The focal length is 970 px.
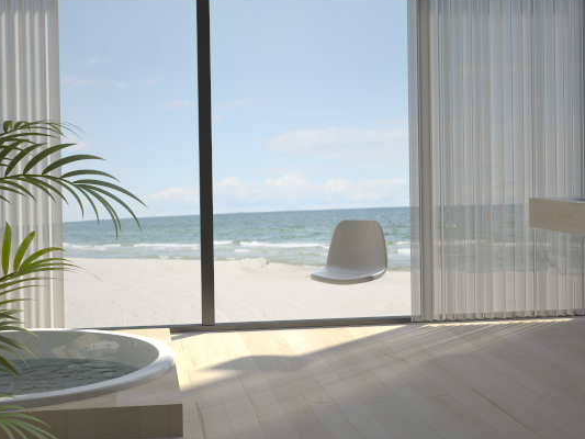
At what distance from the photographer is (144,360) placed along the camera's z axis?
188 inches

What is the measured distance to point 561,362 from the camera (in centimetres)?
493

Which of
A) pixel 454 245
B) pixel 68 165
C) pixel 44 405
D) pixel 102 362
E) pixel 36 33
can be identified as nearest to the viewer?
pixel 44 405

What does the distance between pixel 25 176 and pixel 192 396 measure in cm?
236

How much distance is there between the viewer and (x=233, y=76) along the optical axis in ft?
52.6

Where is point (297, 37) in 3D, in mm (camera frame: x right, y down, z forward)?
(91, -3026, 16061)

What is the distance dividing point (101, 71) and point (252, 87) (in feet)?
8.19

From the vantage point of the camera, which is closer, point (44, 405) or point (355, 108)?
point (44, 405)

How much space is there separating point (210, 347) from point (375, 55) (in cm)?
1134

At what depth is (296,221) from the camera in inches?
640

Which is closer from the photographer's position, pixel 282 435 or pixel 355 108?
pixel 282 435

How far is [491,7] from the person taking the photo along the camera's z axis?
597 cm

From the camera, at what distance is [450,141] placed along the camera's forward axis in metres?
5.93

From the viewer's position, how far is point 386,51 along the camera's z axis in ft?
52.7

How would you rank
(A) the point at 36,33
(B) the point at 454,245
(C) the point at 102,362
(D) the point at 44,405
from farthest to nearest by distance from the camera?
1. (B) the point at 454,245
2. (A) the point at 36,33
3. (C) the point at 102,362
4. (D) the point at 44,405

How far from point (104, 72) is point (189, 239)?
3069 millimetres

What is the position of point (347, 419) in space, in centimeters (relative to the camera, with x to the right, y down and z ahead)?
(22, 80, 392)

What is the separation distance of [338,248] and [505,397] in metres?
1.72

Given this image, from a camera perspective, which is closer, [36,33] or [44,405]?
[44,405]

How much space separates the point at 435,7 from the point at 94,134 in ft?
34.8

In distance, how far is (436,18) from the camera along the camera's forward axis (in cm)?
588

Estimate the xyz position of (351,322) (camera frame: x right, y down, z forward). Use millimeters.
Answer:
(364, 629, 6030)

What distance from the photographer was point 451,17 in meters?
5.94
